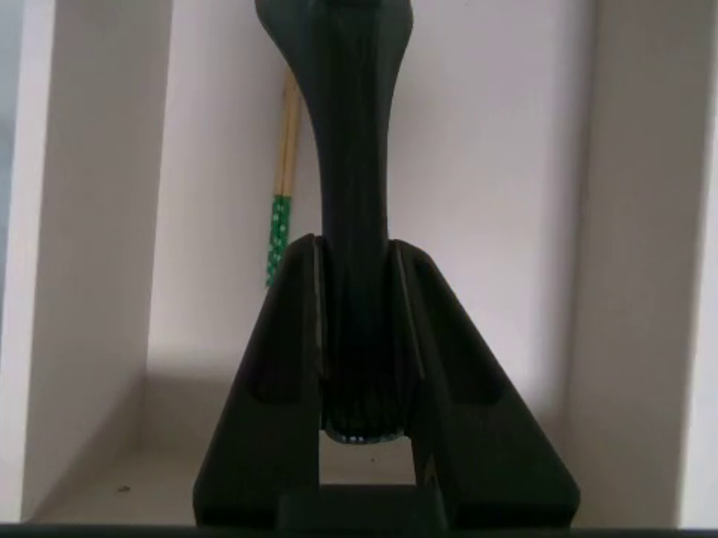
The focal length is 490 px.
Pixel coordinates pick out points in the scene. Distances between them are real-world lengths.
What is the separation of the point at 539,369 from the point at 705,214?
176mm

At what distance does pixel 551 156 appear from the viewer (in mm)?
347

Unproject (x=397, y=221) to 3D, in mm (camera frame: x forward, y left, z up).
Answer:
(351, -26, 34)

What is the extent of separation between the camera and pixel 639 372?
25.2 centimetres

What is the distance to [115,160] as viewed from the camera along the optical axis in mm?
297

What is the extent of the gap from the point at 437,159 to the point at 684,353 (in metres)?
0.19

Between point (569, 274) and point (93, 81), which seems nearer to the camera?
point (93, 81)

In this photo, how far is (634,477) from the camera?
0.25 m

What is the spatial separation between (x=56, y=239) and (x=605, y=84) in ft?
1.11

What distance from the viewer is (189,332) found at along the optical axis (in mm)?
371

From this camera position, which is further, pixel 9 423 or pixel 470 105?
pixel 470 105

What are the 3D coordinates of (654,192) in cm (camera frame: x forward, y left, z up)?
(24.9, -14.3, 3.8)

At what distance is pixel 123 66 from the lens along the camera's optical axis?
0.29 metres

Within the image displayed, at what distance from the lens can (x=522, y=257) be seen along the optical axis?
35.5cm

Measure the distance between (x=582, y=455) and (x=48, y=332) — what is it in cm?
31.9

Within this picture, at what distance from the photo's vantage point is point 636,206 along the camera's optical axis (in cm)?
26.6

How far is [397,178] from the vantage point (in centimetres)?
34.9

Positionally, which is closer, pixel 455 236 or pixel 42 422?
pixel 42 422

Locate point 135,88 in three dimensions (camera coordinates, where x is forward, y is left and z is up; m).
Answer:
(0.311, 0.148, 0.120)

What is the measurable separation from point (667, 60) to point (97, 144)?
0.30 metres

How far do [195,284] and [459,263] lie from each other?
0.652 feet
